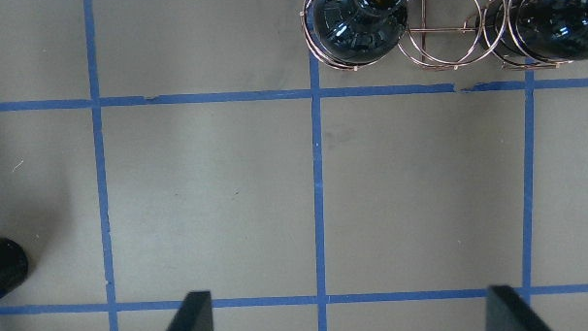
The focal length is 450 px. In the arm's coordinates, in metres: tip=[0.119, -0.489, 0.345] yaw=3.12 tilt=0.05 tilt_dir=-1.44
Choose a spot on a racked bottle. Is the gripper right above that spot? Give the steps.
Racked bottle: pixel (361, 6)
Where the gripper would land: (326, 170)
Error right in the picture: about 0.015 m
Error up in the picture: about 0.122 m
Picture right, in the arm's axes = (cos(yaw), sin(yaw)) = (cos(3.12), sin(3.12)) = (-1.000, 0.022)
Picture up, in the arm's axes = (-sin(yaw), cos(yaw)) = (-0.022, -1.000)
Move = error right * picture right + error up * picture up = 0.015 * (-1.000, 0.022) + 0.122 * (-0.022, -1.000) = (-0.018, -0.122) m
Target = tip + move = (0.119, -0.489) + (-0.018, -0.122) = (0.101, -0.611) m
Distance to move = sqrt((-0.018)^2 + (-0.122)^2) = 0.123 m
Lined up (within 0.02 m)? 0.123 >= 0.02, so no
